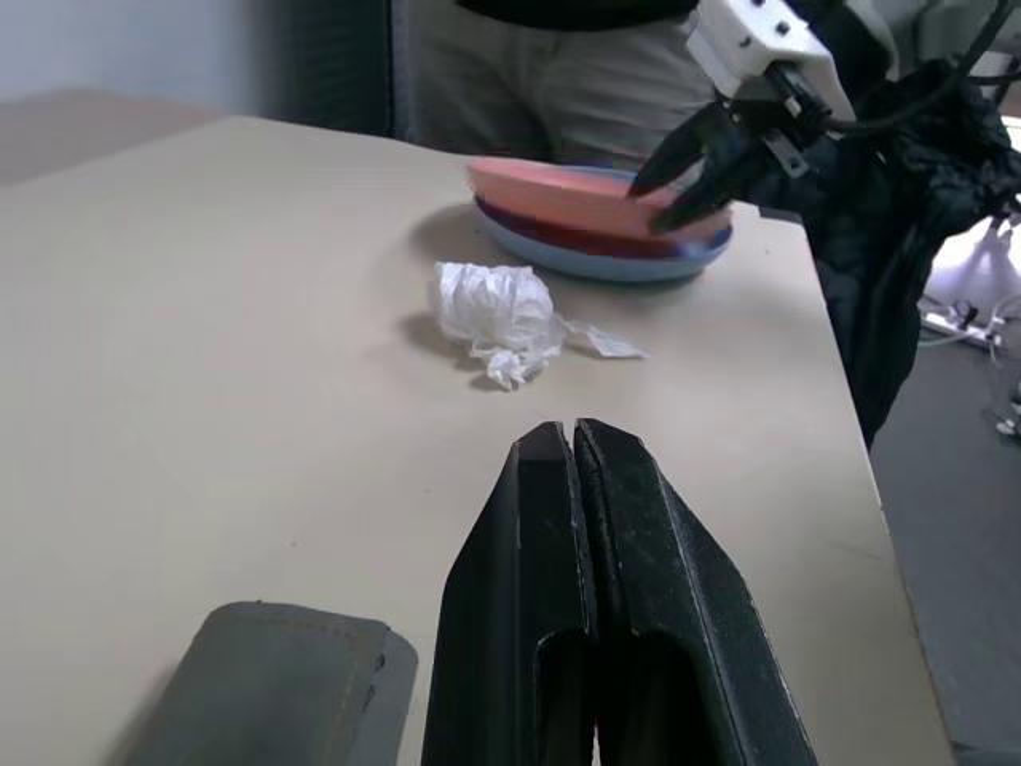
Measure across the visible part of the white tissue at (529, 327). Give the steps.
True size ≈ 5.0 cm
Endpoints: (491, 379), (550, 299)
Size in pixels = √((550 − 491)² + (379 − 299)²) = 99 px
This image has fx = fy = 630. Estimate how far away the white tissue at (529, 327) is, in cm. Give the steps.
Depth = focal length × true size ÷ size in pixels = 630 × 5.0 ÷ 99 = 31.8 cm
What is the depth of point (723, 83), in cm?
30.1
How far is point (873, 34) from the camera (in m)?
0.35
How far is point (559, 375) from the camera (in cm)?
31.9
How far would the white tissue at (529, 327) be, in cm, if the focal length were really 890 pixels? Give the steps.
Depth = focal length × true size ÷ size in pixels = 890 × 5.0 ÷ 99 = 44.9 cm
